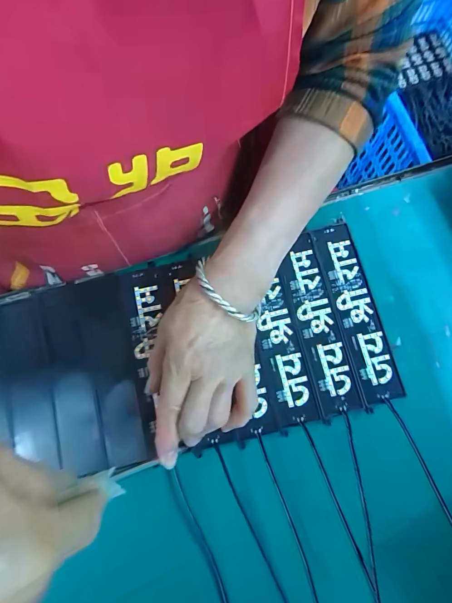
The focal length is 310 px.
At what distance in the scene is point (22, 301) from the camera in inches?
11.76

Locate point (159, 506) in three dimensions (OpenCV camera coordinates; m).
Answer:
(-0.059, 0.180, 0.276)

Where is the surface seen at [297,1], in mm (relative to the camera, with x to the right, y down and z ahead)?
(38, -162, 169)

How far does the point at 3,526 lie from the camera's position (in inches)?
4.32

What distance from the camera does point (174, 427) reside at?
9.52 inches

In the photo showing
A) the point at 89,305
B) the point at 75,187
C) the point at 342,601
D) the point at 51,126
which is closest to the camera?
the point at 51,126

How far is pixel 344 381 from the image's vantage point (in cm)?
28.4

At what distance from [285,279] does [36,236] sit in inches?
8.53

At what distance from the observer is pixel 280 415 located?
0.919 feet

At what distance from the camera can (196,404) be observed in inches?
9.31

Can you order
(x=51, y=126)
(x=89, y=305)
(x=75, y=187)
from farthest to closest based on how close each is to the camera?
(x=89, y=305) → (x=75, y=187) → (x=51, y=126)

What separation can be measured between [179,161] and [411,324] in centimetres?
25.4

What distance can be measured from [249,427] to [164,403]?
0.084 meters

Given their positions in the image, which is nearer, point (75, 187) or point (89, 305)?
point (75, 187)

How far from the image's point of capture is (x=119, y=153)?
0.178 m

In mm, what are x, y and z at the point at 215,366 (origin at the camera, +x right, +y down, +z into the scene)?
(-8, 49, 239)

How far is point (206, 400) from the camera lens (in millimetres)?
238

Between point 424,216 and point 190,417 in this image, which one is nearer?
point 190,417

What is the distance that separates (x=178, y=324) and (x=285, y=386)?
11.7 cm

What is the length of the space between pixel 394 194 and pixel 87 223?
11.84 inches

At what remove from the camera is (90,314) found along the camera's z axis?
1.049 ft

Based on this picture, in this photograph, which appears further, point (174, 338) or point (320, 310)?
point (320, 310)
